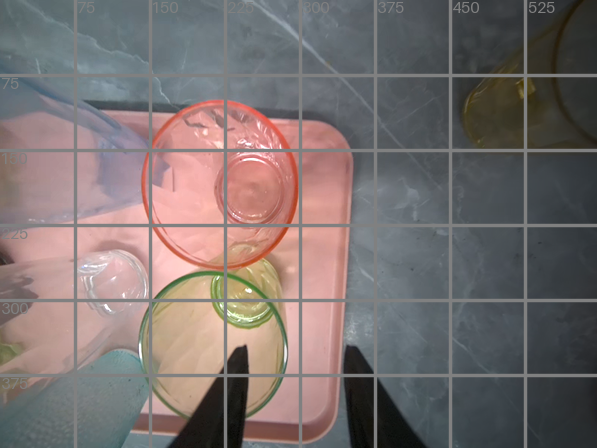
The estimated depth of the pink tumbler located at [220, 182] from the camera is two hundred twenty-one millimetres.
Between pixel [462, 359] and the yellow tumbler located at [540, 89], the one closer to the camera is the yellow tumbler located at [540, 89].
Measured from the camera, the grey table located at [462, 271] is two hundred thirty-one millimetres away.
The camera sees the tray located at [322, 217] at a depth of two hundred twenty-three millimetres.
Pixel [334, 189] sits two hundred twenty millimetres from the camera.
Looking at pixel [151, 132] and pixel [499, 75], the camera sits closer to pixel [499, 75].
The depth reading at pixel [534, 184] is two hundred twenty-three millimetres.
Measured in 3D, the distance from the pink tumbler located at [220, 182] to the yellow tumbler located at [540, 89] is two hundred nineteen millimetres.
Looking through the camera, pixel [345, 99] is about two hundred sixteen millimetres away.
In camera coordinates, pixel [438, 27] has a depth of two hundred nine millimetres.
